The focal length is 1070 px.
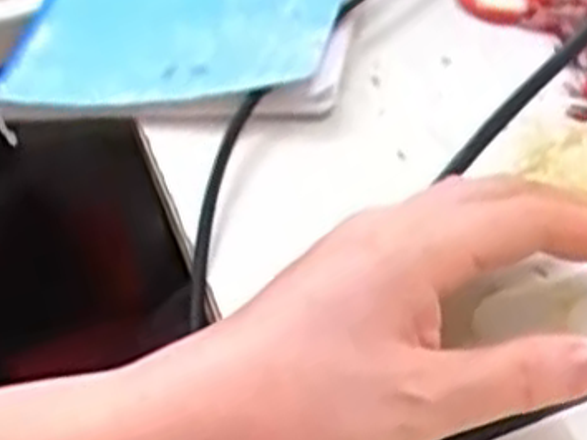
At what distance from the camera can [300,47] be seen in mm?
459

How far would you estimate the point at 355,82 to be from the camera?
47.0 cm

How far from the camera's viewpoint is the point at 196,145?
0.472 meters

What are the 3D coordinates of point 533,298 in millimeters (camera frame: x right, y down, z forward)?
(81, 26, 356)

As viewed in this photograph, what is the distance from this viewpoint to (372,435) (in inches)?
11.08

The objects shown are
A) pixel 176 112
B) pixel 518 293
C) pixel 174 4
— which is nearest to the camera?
pixel 518 293

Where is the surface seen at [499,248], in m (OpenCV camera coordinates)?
(0.059, 0.008, 0.299)

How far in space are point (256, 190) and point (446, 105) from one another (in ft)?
0.312

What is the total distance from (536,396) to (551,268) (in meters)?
0.089

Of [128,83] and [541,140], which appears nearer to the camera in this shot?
[541,140]

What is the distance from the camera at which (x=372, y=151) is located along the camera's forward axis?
44.2 cm

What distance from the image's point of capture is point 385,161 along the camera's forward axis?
43.9cm

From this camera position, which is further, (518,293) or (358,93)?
(358,93)

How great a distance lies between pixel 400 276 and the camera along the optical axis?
28.6 cm

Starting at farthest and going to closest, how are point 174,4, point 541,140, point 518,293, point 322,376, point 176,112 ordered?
point 174,4 > point 176,112 > point 541,140 > point 518,293 > point 322,376

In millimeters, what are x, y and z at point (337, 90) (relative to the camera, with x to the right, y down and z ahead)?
(19, -56, 461)

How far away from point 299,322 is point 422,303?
0.034 meters

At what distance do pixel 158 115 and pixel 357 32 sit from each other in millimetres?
105

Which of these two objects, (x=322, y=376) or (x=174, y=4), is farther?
(x=174, y=4)

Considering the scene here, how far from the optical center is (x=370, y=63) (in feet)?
1.590

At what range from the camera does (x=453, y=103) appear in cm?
47.1

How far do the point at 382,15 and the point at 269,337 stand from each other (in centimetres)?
26.3
